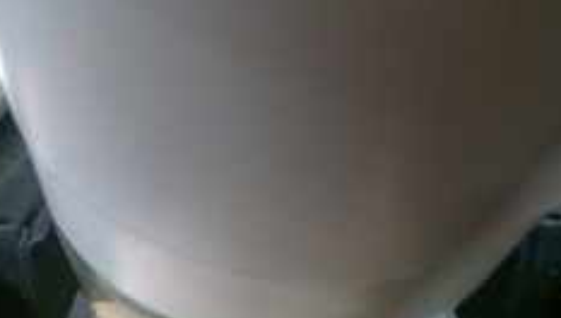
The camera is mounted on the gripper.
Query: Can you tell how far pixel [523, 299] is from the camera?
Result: about 7.9 centimetres
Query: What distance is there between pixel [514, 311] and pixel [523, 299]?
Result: about 0.2 centimetres
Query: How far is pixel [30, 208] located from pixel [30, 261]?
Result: about 0.8 centimetres
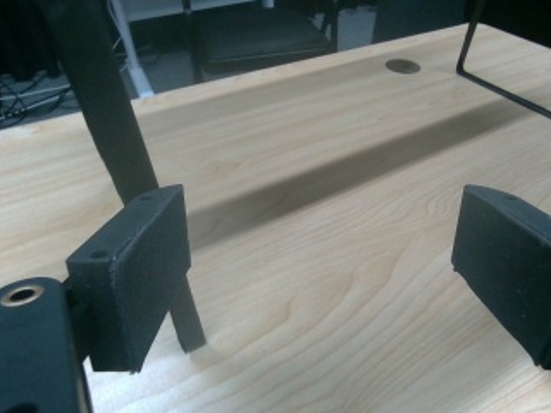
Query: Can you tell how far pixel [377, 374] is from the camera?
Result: about 21.4 centimetres
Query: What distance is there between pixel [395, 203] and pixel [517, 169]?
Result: about 14.2 centimetres
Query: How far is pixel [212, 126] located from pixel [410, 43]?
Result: about 38.5 centimetres
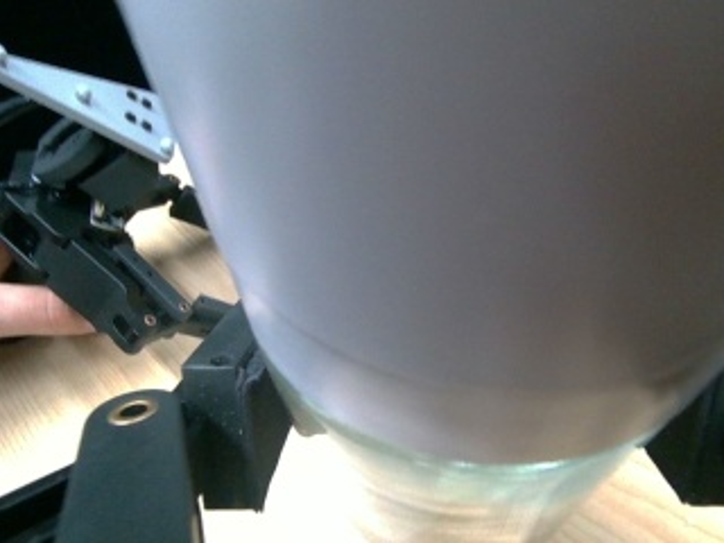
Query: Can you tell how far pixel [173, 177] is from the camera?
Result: about 31.4 centimetres
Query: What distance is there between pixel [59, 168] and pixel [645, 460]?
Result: about 30.1 centimetres
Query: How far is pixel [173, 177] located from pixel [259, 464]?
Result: about 27.3 centimetres
